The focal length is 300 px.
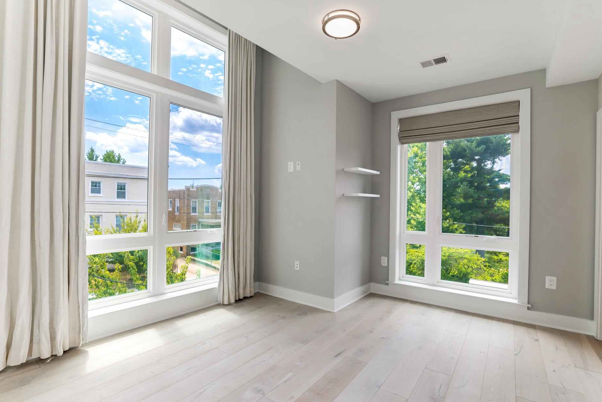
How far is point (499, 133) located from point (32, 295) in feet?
14.3

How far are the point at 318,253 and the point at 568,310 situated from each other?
96.3 inches

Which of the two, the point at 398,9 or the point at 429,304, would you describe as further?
the point at 429,304

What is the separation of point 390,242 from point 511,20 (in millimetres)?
2494

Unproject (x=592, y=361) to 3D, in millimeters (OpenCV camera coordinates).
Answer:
(2177, 1202, 2142)

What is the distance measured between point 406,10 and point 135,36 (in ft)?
8.02

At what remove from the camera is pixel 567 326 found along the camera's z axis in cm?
272

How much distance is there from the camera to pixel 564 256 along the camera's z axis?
2.77 metres

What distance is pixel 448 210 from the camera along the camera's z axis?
352 cm

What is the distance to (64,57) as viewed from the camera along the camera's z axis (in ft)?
7.38

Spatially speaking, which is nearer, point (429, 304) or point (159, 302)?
point (159, 302)

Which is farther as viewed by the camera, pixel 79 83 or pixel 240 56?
pixel 240 56

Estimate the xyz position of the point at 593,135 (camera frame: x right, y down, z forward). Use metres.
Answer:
(2.67, -0.59, 2.68)

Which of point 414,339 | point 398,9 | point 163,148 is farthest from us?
point 163,148

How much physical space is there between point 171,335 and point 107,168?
5.15 ft

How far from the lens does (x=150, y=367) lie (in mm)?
2065

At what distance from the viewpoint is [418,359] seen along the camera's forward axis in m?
2.19

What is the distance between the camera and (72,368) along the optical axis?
2.04 metres

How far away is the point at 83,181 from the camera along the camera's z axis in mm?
2334

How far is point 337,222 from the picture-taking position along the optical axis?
129 inches

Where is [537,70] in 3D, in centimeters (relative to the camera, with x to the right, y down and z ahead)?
(236, -130, 296)

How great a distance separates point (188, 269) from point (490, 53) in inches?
145

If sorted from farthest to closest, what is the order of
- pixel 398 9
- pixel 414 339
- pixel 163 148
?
pixel 163 148
pixel 414 339
pixel 398 9
